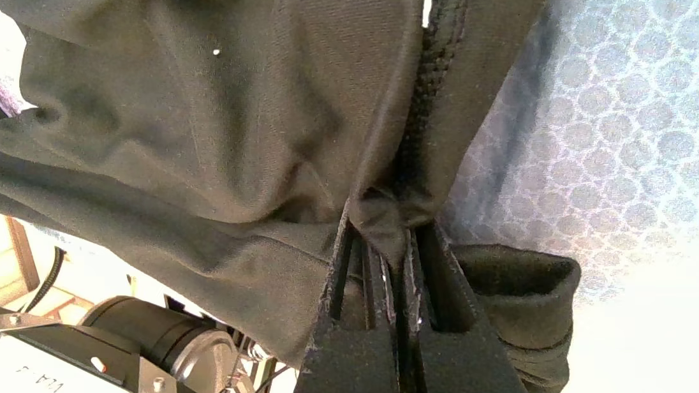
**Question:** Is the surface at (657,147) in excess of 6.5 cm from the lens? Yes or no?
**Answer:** yes

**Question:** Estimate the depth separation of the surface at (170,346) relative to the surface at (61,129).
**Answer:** 32.1 cm

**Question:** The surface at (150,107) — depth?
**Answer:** 15.2 cm

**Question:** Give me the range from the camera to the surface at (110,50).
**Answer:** 14.5 cm

